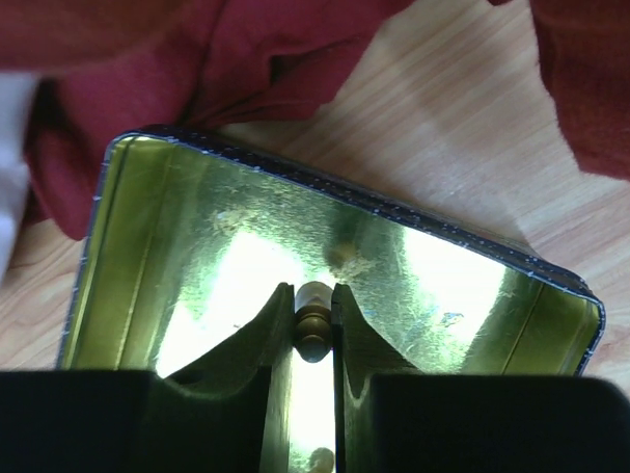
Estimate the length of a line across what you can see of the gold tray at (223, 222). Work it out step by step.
Real size ≈ 19.0 cm
Edge pixels: (87, 245), (585, 285)
Size in the image = √((585 - 87)² + (285 - 245)²) = 500 px
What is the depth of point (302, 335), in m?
0.130
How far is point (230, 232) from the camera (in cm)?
19.3
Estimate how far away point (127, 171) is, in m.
0.166
